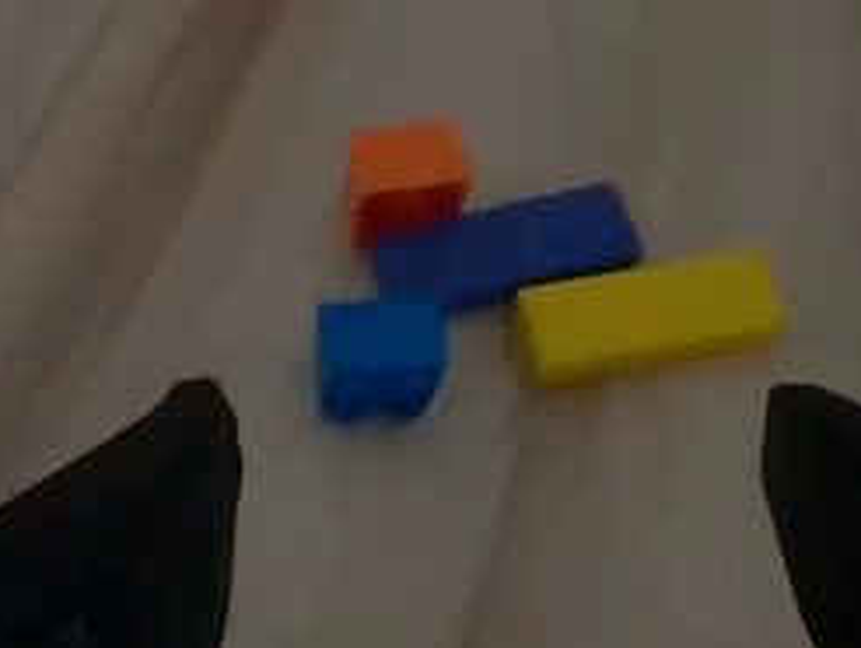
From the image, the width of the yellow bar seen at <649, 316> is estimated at 0.028 metres.
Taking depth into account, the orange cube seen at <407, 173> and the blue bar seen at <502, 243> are 0.035 metres apart.
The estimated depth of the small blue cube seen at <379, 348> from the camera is 0.286 metres.
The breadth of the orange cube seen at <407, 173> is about 0.034 metres.
